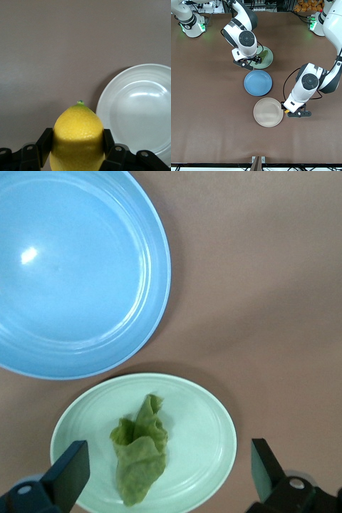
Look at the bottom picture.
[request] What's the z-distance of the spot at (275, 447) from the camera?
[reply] 33.7 centimetres.
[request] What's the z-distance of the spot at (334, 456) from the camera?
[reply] 34.9 centimetres.
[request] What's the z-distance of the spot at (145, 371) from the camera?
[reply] 29.3 centimetres.
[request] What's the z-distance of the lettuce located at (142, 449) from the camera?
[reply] 28.3 centimetres.
